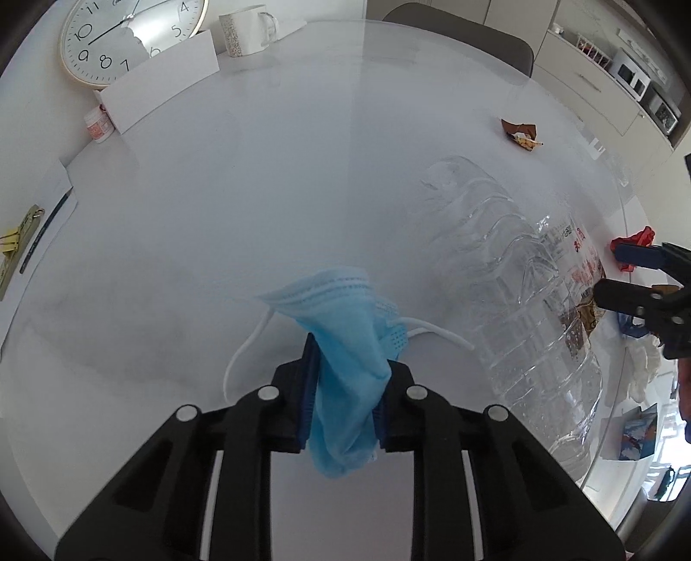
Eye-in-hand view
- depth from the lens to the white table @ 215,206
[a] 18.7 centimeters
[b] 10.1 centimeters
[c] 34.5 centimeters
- a
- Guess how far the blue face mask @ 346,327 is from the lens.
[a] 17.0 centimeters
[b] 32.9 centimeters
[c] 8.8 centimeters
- c
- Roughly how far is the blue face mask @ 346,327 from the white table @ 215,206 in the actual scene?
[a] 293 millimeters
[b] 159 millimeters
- b
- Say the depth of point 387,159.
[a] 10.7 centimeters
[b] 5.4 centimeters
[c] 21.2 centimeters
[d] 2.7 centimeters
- c
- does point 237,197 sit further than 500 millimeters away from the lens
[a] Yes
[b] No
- b
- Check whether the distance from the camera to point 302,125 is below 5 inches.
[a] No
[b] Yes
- a
